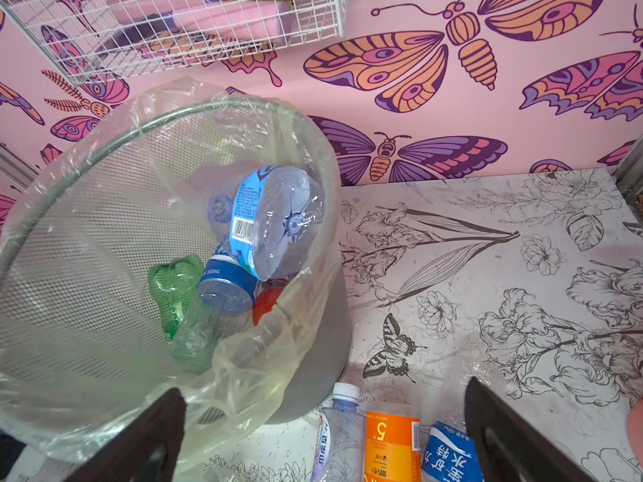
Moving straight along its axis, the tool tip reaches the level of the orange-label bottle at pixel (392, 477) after 9.1 centimeters.
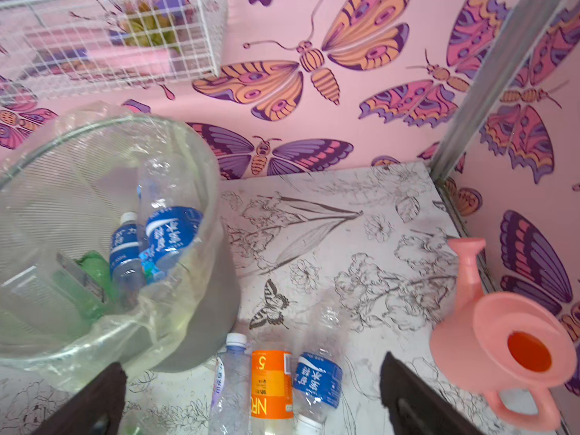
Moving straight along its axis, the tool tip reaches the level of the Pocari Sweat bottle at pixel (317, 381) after 16.3 centimeters.
